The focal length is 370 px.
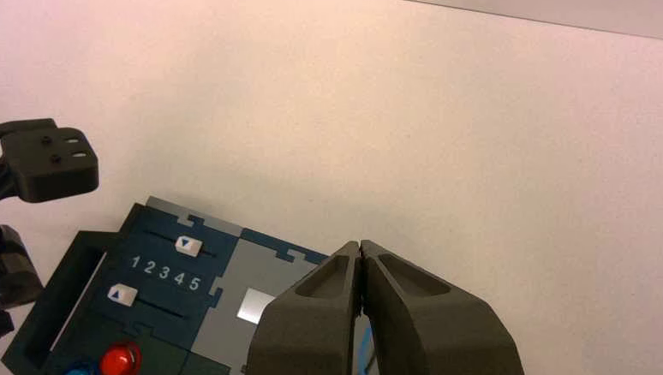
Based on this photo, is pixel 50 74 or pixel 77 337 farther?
pixel 50 74

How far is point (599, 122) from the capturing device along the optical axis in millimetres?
434

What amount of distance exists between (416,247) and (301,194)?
0.142 meters

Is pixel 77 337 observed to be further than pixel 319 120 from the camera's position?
No

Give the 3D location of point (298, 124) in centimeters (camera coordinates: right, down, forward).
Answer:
(-4.1, -7.9, 45.9)

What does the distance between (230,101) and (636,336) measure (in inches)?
20.33

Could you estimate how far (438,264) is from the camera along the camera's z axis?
38.1 centimetres

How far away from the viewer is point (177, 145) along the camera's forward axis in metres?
0.458

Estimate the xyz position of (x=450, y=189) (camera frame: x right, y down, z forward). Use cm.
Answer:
(13.5, 0.3, 41.3)

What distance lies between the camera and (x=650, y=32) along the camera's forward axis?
0.470 m

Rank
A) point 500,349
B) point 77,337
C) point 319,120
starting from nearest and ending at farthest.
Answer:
point 500,349, point 77,337, point 319,120

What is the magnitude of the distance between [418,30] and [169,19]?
0.363 m

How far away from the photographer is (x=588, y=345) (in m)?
0.343

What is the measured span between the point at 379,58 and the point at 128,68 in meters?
0.348

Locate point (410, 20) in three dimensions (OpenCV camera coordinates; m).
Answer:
(0.112, -0.235, 0.511)

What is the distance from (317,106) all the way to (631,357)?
423 mm

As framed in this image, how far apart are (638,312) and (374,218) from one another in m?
0.276

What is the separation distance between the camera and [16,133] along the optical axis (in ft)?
0.767

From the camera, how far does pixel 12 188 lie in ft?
0.731

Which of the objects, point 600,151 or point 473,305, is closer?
point 473,305

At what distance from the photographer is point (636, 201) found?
395 millimetres

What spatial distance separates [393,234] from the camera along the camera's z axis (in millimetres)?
397

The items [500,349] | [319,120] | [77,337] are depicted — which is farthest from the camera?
[319,120]
